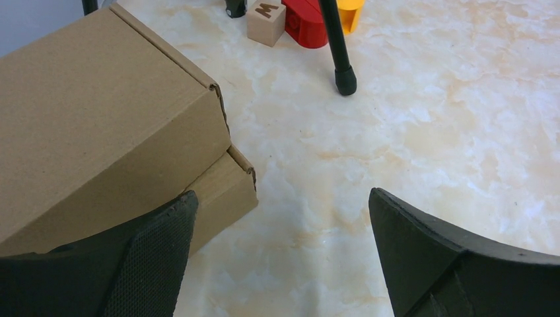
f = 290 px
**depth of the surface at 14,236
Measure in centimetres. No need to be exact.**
Its depth is about 10 cm.

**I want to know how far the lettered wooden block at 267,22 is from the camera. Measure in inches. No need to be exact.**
The depth is 11 in.

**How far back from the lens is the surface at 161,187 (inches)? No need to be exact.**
The depth is 6 in.

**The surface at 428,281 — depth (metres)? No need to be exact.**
Depth: 0.09 m.

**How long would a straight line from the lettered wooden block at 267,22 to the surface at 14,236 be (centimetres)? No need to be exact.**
Close to 25 cm.

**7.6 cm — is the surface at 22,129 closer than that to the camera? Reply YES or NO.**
NO.

